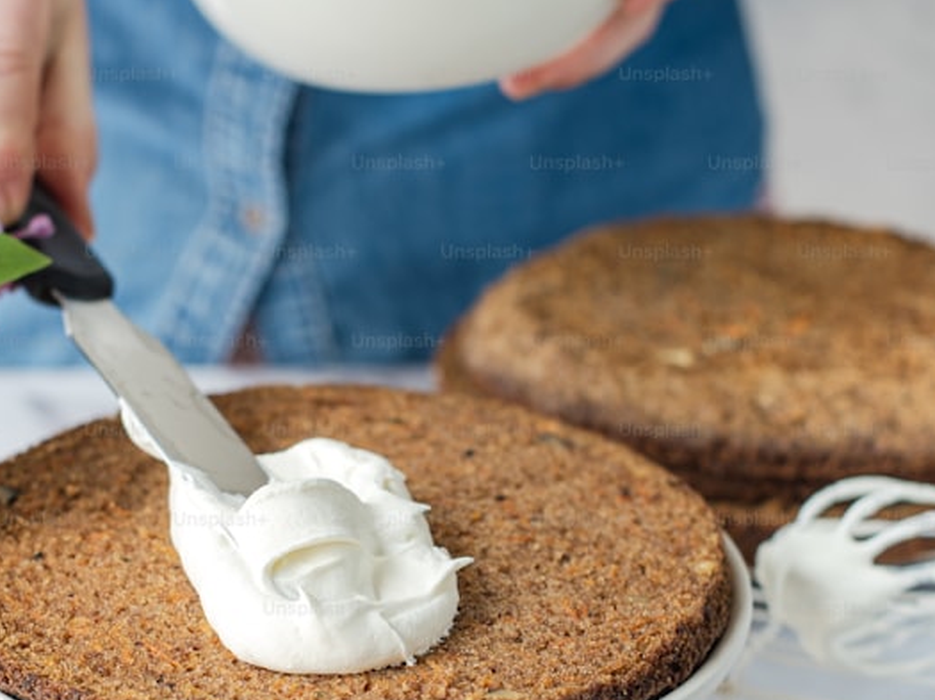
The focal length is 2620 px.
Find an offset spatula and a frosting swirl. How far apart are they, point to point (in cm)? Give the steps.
Offset spatula: pixel (123, 346), depth ≈ 73.4 cm
Frosting swirl: pixel (312, 561), depth ≈ 62.5 cm
Offset in the image plane ≈ 8.0 cm
Depth offset = 73.4 - 62.5 = 10.9 cm
Distance = √(offset in the image plane² + depth offset²) = √(8.0² + 10.9²) = 13.5 cm
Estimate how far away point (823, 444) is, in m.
0.835
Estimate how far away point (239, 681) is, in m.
0.621
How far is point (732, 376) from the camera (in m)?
0.866
